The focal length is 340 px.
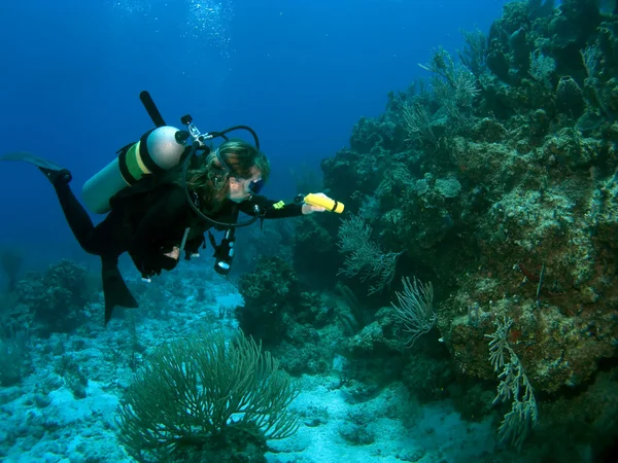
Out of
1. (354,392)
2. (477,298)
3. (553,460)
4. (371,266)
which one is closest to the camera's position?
(553,460)

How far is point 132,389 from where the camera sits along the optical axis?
443 centimetres

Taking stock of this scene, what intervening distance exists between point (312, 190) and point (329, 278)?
6695 mm

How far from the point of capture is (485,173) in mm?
4898

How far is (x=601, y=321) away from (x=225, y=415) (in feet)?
13.9

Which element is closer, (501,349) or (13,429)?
(501,349)

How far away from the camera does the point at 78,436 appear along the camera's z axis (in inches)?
242

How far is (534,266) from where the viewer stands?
3.53m

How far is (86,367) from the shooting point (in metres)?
8.23

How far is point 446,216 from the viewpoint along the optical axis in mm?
4984

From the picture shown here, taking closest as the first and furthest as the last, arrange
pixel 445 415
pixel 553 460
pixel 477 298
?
pixel 553 460, pixel 477 298, pixel 445 415

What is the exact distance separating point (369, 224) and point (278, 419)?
505cm

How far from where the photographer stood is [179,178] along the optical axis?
11.1ft

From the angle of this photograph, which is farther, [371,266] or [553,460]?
[371,266]

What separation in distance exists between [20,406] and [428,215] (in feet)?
29.7

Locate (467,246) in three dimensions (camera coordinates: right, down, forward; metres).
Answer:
(2.25, 0.21, 4.79)

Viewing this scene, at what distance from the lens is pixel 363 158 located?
10.6 meters

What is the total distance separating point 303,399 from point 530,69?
8.10 m

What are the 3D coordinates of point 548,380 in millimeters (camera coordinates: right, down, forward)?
(2289, 1422, 3219)

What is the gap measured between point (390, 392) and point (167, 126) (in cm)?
521

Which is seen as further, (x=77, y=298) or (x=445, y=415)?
(x=77, y=298)

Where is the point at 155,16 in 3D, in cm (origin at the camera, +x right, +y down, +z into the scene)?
(-3369, -4699, 7369)

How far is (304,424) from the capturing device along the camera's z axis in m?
5.55
